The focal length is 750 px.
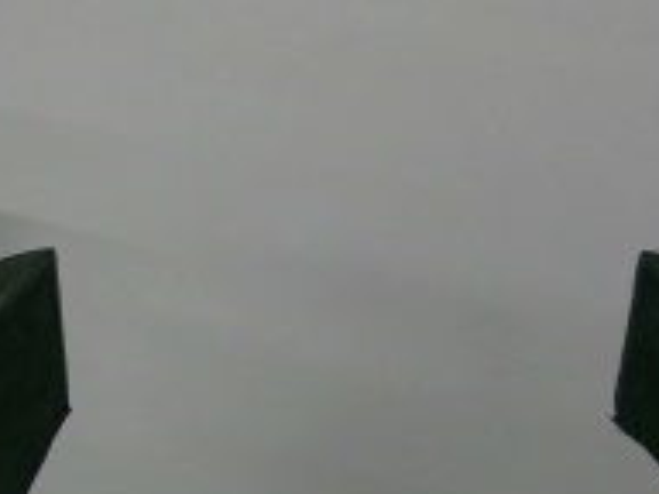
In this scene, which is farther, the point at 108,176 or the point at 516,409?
the point at 108,176

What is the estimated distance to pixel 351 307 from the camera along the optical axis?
0.177 metres

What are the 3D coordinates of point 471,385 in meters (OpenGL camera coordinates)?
(0.031, -0.030, -0.164)

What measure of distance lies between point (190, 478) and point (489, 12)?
0.671ft

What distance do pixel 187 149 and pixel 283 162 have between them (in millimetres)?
28

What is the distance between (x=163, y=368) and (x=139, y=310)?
0.059 ft

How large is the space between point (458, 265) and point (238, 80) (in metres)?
0.098

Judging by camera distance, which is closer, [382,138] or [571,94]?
[382,138]

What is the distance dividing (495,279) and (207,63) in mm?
121

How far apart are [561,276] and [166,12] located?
16.8 centimetres

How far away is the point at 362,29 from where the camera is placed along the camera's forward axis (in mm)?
264

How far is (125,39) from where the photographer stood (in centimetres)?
25.2

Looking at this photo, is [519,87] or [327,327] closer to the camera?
[327,327]

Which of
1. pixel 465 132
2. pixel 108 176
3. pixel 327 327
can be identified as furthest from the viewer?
pixel 465 132

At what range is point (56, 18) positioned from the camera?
25.9cm

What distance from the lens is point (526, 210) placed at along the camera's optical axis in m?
0.204

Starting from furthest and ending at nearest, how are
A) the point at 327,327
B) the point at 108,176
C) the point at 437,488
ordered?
the point at 108,176 > the point at 327,327 > the point at 437,488

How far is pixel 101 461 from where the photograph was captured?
0.146 m

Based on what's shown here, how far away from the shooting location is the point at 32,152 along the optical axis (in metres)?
0.209

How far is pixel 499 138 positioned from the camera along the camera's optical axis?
0.224 meters

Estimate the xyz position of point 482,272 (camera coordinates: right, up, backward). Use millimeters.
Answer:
(37, -6, -187)

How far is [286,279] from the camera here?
182mm

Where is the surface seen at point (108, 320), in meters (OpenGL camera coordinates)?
(-0.052, -0.017, -0.170)
